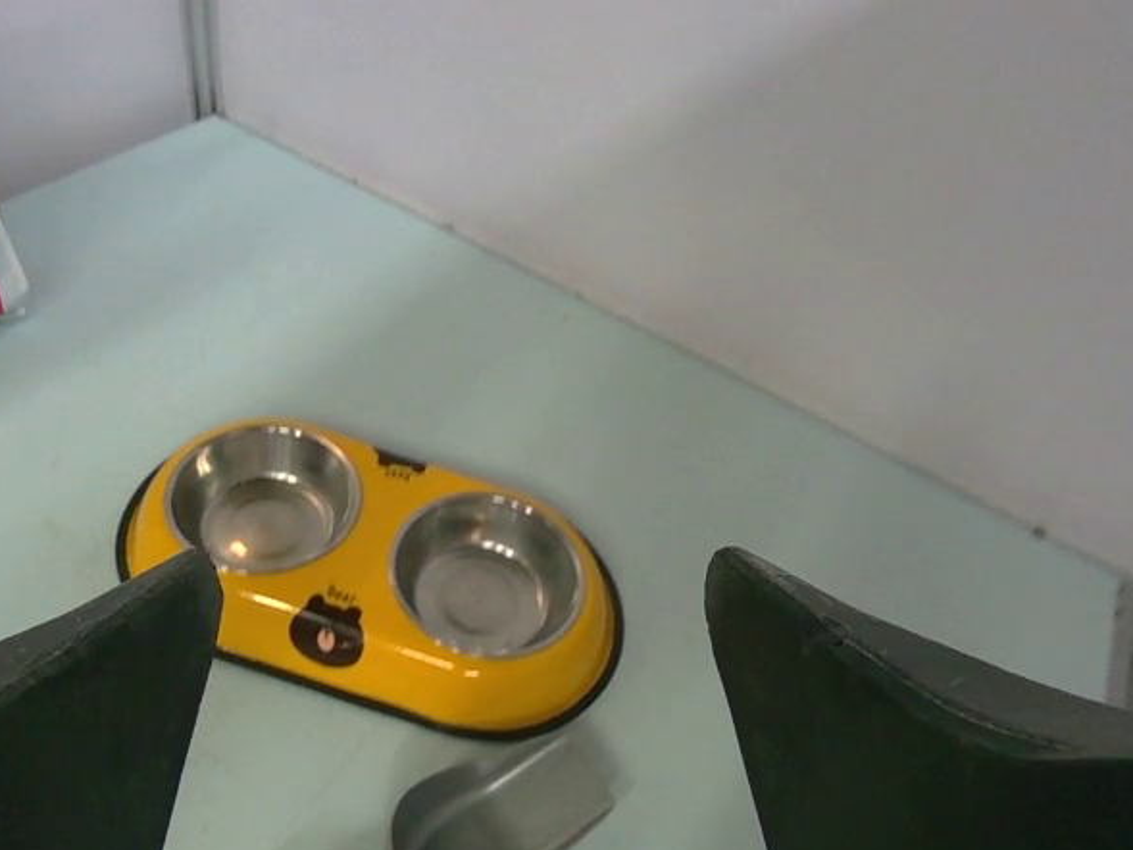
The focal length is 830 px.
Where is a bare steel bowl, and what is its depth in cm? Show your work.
Position in the image: (266, 481)
Opposite edges: (170, 499), (360, 499)
Size in the image = 360 - 170 = 190 px
Physical size ~ 13.7 cm
Depth = focal length * physical size / size in the image = 830 * 13.7 / 190 = 59.8 cm
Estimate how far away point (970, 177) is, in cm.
64.5
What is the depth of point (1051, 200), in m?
0.62
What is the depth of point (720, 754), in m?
0.56
